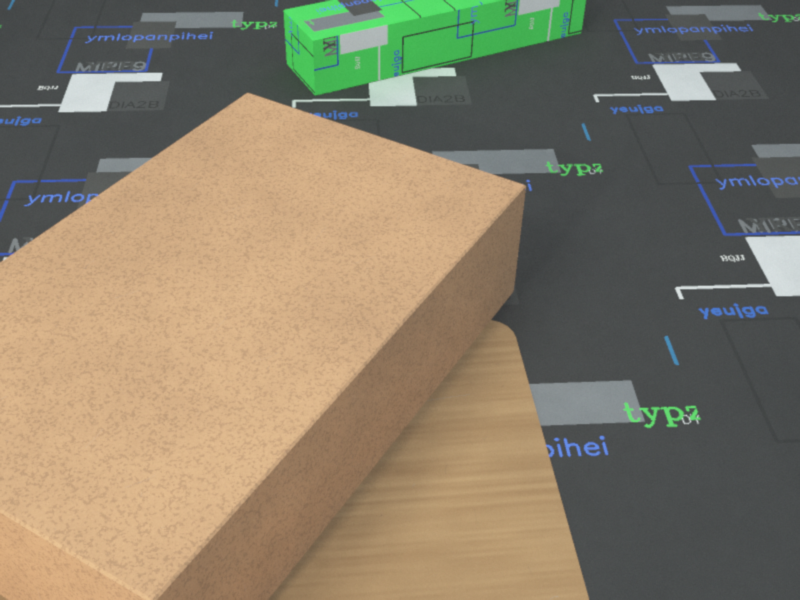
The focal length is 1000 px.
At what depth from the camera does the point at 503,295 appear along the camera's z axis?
1.448 ft

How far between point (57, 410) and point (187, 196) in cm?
11.9

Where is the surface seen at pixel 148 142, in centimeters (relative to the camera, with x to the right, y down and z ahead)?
(-13.6, -8.5, 54.4)

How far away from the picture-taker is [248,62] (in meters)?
0.61

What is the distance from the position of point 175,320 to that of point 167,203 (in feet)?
0.23

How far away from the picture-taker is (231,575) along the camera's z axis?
0.985 ft

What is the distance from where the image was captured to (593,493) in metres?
0.37

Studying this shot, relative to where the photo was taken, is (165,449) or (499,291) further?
(499,291)

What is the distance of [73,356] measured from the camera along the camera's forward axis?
33.3cm

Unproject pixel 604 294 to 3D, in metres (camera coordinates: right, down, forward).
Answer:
(0.092, -0.002, 0.454)

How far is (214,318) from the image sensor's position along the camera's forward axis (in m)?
0.35

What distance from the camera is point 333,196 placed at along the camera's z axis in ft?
1.33

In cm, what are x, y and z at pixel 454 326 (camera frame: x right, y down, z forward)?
(2.2, 1.1, 39.8)

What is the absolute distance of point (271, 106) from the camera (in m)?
0.46

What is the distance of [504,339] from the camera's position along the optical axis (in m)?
0.43

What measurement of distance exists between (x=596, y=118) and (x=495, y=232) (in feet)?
0.66

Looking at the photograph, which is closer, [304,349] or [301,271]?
[304,349]

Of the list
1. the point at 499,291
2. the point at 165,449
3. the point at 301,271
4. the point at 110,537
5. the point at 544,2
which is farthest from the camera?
the point at 544,2

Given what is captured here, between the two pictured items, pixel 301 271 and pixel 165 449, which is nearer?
pixel 165 449

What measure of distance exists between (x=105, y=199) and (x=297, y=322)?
4.30 inches

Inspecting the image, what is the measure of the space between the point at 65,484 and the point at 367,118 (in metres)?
0.33

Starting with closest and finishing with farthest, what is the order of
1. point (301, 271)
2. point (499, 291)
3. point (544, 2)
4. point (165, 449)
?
point (165, 449)
point (301, 271)
point (499, 291)
point (544, 2)

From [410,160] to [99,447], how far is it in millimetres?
187
